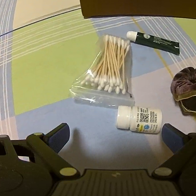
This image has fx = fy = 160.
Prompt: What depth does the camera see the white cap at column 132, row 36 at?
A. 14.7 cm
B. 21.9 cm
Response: B.

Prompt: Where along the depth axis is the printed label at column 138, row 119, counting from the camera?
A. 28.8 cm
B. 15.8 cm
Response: B.

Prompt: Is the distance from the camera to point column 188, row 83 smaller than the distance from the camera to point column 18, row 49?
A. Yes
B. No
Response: A.

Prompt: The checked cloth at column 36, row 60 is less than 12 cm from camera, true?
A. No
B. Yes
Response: A.

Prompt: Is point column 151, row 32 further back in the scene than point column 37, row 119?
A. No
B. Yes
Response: B.

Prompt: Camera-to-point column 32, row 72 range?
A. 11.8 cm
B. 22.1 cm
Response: B.

